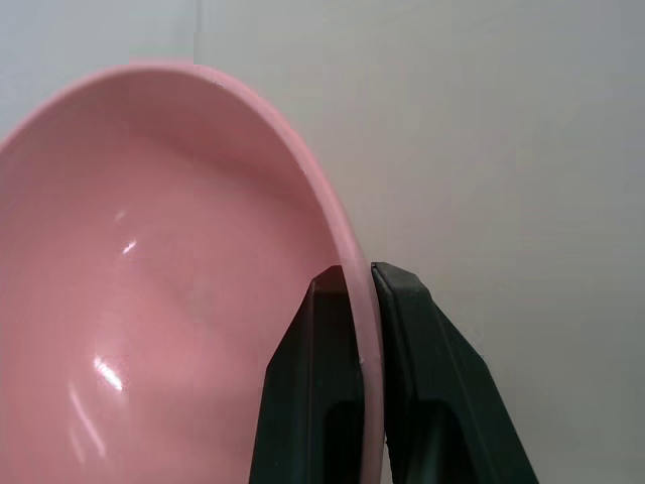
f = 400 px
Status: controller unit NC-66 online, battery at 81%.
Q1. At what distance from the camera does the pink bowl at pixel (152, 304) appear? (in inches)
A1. 5.6 in

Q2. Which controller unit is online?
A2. The controller unit online is NC-66.

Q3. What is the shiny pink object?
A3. It is a pink bowl.

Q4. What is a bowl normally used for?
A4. Holding food or liquids

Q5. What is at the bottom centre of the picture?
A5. It is a dark two-fingered gripper.

